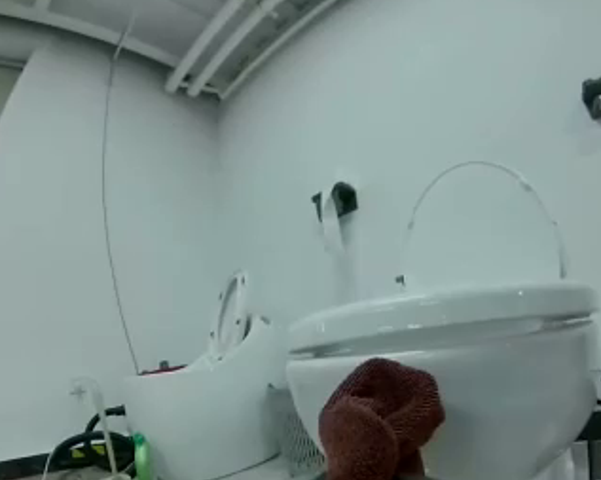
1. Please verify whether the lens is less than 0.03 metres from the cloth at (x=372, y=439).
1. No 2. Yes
1. No
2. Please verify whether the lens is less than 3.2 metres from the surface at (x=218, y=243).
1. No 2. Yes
2. Yes
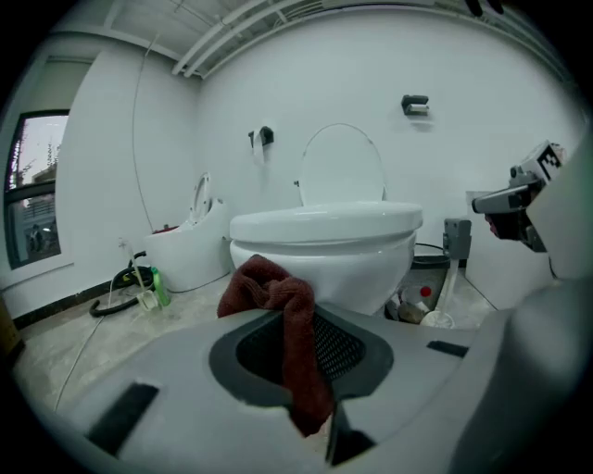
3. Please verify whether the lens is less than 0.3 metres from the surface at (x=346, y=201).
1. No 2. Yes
1. No
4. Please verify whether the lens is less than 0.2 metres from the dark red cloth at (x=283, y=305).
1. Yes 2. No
1. Yes
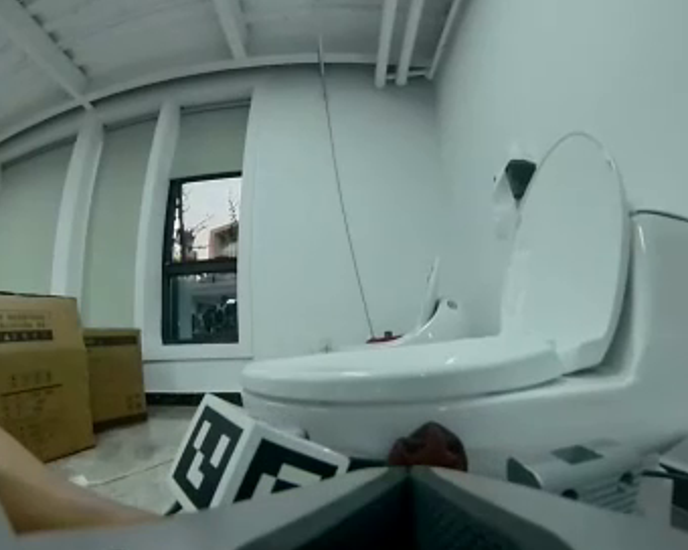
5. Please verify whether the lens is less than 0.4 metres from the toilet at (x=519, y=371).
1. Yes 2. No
1. Yes
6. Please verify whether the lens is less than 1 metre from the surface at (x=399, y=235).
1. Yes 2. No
2. No
